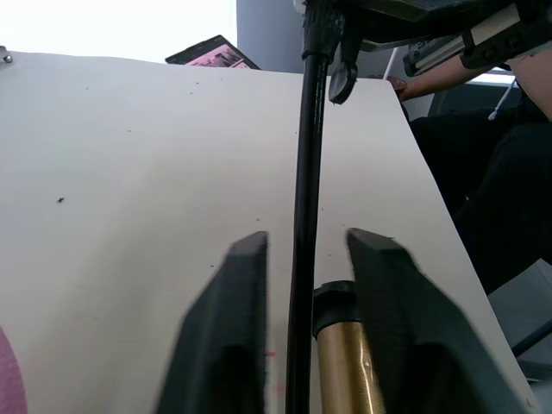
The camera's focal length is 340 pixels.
How far from the camera would you say the spot at (x=78, y=312) is? Give it in centimetres. Digits only. 18.6
Pick the farther one: the spot at (x=430, y=60) or the spot at (x=297, y=203). spot at (x=430, y=60)
Estimate the distance from the camera to the spot at (x=405, y=22). Give it in centimetres. Digits only. 12.5
The spot at (x=495, y=333) is further than the spot at (x=476, y=59) by how much? Give it in centimetres. Digits only. 4.7
Looking at this photo, what's the depth of the spot at (x=24, y=397)? Give it in centimetres. Digits only. 15.4
How much distance lies between the spot at (x=24, y=397) and the spot at (x=78, y=312), point to point? Give it in centimetres. Digits only. 4.3
